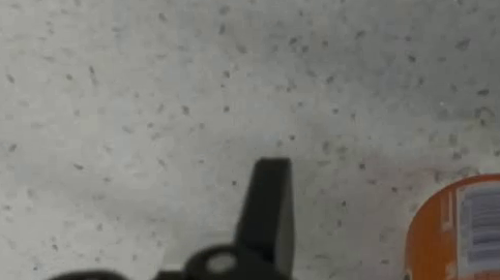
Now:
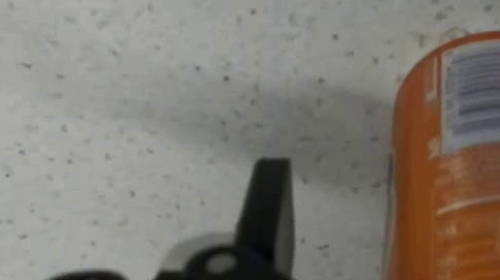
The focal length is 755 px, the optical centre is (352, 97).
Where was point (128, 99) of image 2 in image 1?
[165, 206]
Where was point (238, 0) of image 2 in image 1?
[281, 126]
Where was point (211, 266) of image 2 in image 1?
on the gripper
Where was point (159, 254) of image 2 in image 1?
out of view
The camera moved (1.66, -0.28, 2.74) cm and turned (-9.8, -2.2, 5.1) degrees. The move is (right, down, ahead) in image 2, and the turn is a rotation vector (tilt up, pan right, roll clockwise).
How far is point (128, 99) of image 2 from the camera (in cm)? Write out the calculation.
Same point in image 1: (165, 206)
Lens distortion: small
Corrected for the turn = (165, 206) rotated by (9.8, 2.2, -5.1) degrees = (202, 90)
Parallax in x = 202 − 128 = 74 px
Pixels from centre = 202 − 352 = -150 px
Depth = (focal length × move right − pixels from centre × move ahead) ÷ parallax = (755 × 1.66 − (-150) × 2.74) ÷ 74 = (1253.3 − (-411)) ÷ 74 = 1664.3 ÷ 74 = 22.5 cm
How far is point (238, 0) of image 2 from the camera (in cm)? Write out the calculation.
Same point in image 1: (281, 126)
Lens distortion: small
Corrected for the turn = (281, 126) rotated by (9.8, 2.2, -5.1) degrees = (307, 1)
Parallax in x = 307 − 238 = 69 px
Pixels from centre = 307 − 352 = -45 px
Depth = (focal length × move right − pixels from centre × move ahead) ÷ parallax = (755 × 1.66 − (-45) × 2.74) ÷ 69 = (1253.3 − (-123.3)) ÷ 69 = 1376.6 ÷ 69 = 20.0 cm
